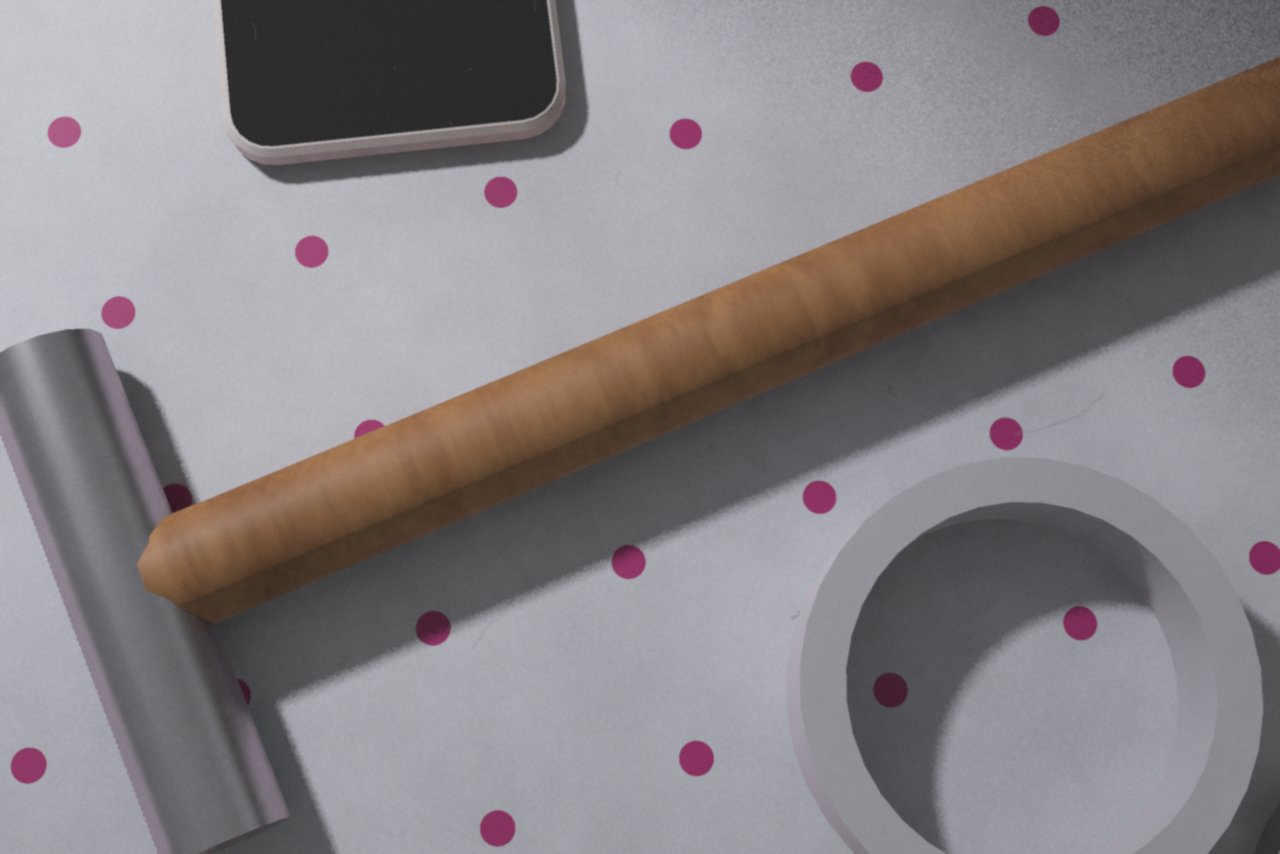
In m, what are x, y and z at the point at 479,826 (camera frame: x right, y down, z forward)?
(-0.034, 0.084, 0.377)

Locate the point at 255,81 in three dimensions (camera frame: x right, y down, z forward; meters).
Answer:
(-0.086, -0.077, 0.399)

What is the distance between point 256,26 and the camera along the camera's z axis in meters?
0.402

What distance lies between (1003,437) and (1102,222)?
52 mm

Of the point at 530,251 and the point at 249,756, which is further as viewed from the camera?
the point at 530,251

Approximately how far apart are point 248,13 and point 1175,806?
0.863 feet

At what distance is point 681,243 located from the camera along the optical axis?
40.4cm

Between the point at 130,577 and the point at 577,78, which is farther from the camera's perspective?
the point at 577,78

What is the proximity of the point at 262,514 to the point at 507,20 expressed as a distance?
126 millimetres

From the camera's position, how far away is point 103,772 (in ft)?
1.233

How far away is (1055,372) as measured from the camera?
40.1 centimetres

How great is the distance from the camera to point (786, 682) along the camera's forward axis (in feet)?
1.261

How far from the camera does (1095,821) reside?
1.251ft

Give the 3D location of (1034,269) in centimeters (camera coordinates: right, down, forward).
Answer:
(8.5, -3.4, 38.7)

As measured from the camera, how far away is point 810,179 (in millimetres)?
408

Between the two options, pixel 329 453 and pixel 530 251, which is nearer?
pixel 329 453

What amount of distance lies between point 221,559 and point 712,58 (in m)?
0.160

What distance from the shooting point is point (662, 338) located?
14.72 inches

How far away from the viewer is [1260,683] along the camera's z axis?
36.4 centimetres

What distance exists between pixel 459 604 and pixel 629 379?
0.062 meters

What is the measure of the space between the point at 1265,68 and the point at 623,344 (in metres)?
0.156
